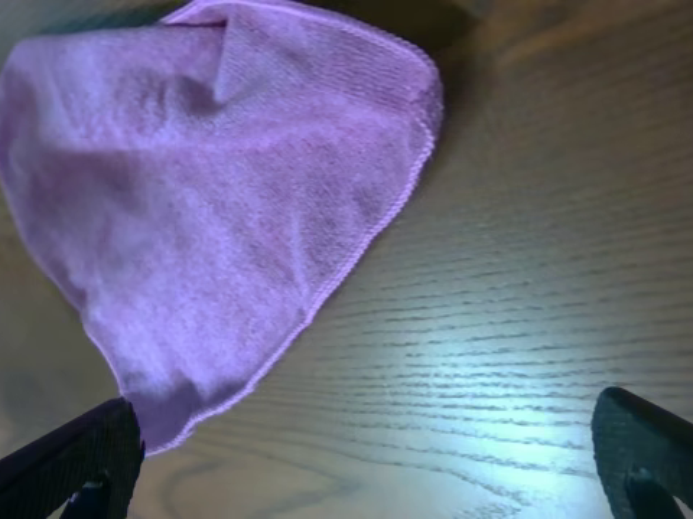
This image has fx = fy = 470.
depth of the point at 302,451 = 26.5 centimeters
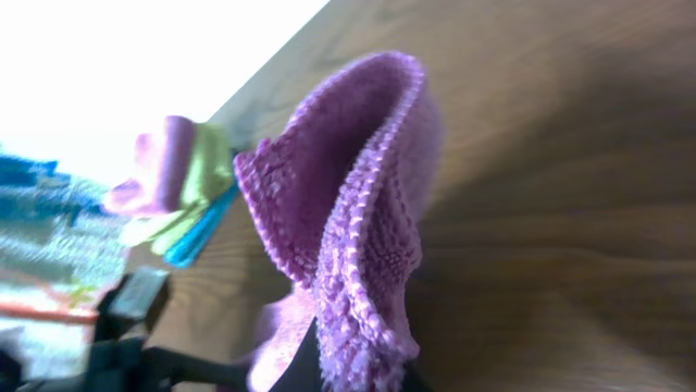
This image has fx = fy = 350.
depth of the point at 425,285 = 18.4 centimeters
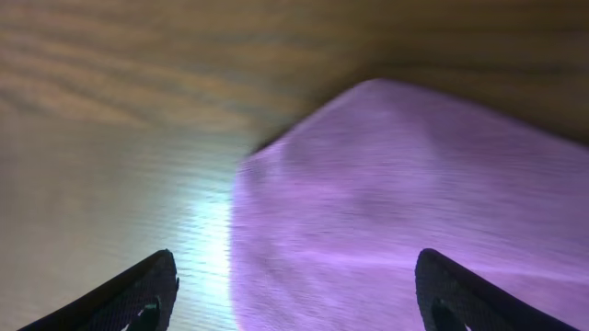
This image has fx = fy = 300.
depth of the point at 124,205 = 18.7 centimeters
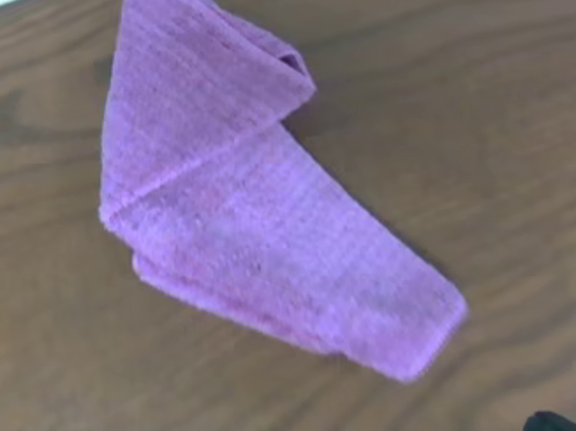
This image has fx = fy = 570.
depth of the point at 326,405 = 30.0 centimeters
